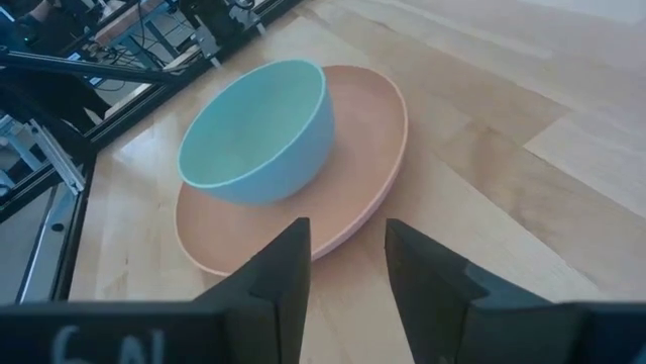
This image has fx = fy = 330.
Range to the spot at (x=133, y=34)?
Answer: around 174.8 cm
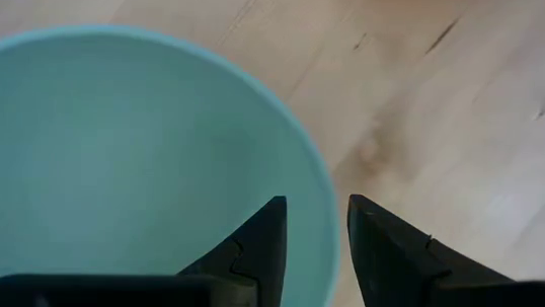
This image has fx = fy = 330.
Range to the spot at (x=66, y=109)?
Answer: around 15.6 cm
